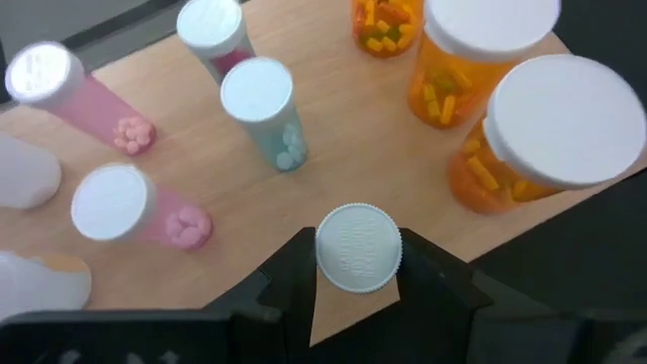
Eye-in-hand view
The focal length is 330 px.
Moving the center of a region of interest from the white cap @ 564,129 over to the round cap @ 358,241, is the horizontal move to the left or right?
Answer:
Left.
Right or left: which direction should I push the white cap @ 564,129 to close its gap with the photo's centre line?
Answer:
Left.
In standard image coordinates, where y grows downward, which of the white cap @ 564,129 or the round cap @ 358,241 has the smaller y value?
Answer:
The white cap.
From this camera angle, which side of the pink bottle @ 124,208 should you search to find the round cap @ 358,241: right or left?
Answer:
Right.
